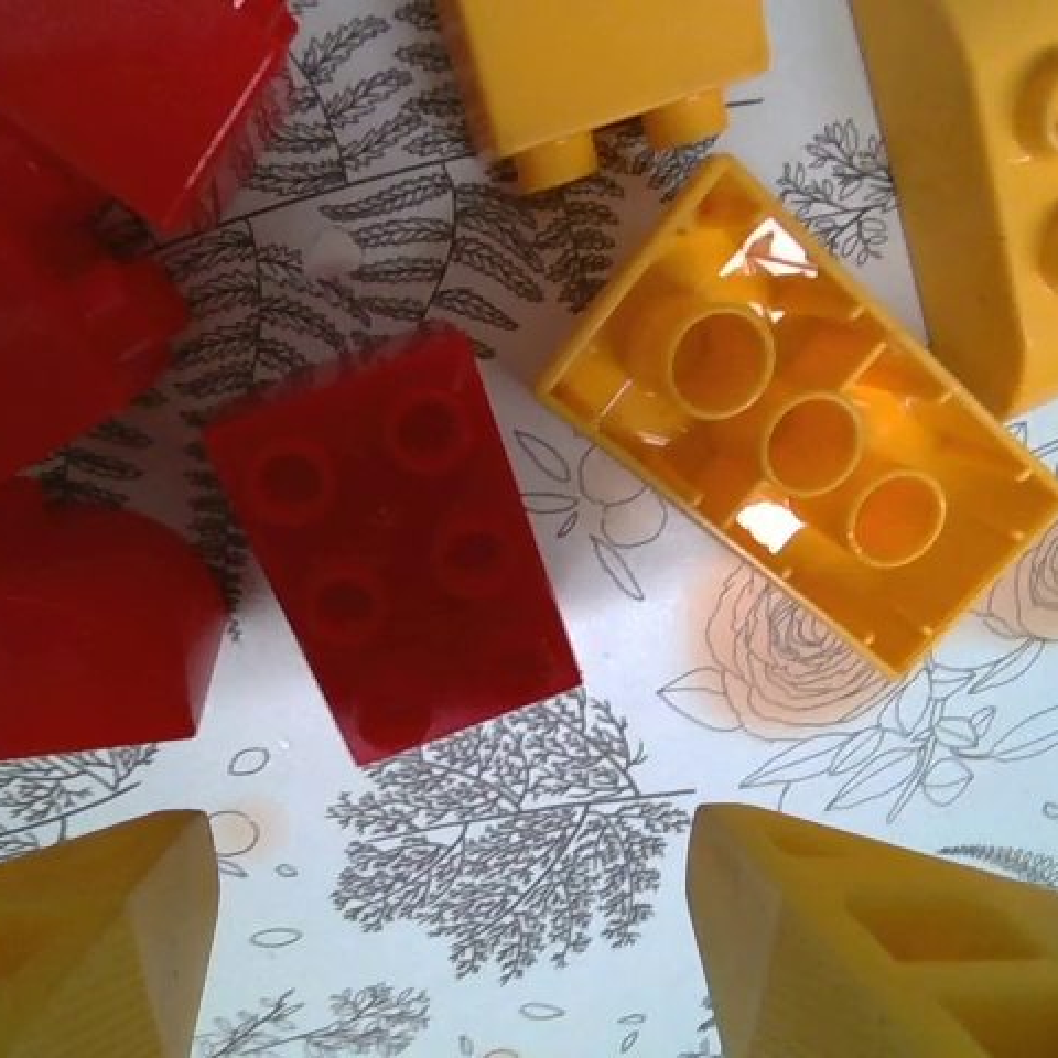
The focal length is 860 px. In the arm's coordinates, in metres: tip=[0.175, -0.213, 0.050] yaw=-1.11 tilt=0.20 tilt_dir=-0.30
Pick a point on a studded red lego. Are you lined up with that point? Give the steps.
Studded red lego: pixel (386, 563)
Spot straight below the gripper: (434, 762)
Error right in the image ≈ -0.005 m
Error up in the image ≈ 0.027 m
Image right, in the arm's axes = (cos(yaw), sin(yaw)) = (cos(-1.11), sin(-1.11)) = (0.445, -0.896)
Image up, in the arm's axes = (-sin(yaw), cos(yaw)) = (0.896, 0.445)
Move = error right × image right + error up × image up = -0.005 × (0.445, -0.896) + 0.027 × (0.896, 0.445) = (0.022, 0.016) m
Target = tip + move = (0.175, -0.213) + (0.022, 0.016) = (0.197, -0.197) m
Length of the move = √(0.022² + 0.016²) = 0.027 m
Lined up (within 0.02 m)? 0.027 ≥ 0.02, so no
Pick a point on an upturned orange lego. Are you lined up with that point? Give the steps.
Upturned orange lego: pixel (805, 441)
Spot straight below the gripper: (434, 762)
Error right in the image ≈ 0.046 m
Error up in the image ≈ 0.039 m
Image right, in the arm's axes = (cos(yaw), sin(yaw)) = (cos(-1.11), sin(-1.11)) = (0.445, -0.896)
Image up, in the arm's axes = (-sin(yaw), cos(yaw)) = (0.896, 0.445)
Move = error right × image right + error up × image up = 0.046 × (0.445, -0.896) + 0.039 × (0.896, 0.445) = (0.055, -0.024) m
Target = tip + move = (0.175, -0.213) + (0.055, -0.024) = (0.230, -0.237) m
Length of the move = √(0.055² + (-0.024)²) = 0.060 m
Lined up (within 0.02 m)? 0.060 ≥ 0.02, so no
